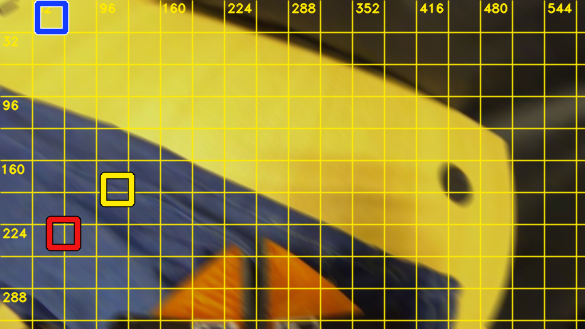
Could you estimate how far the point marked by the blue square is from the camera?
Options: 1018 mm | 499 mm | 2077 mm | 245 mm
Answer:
245 mm
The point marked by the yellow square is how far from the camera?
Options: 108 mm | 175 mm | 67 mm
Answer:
175 mm
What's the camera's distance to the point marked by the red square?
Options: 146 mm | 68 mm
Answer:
146 mm
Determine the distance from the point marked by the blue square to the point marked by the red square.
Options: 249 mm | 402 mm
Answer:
402 mm
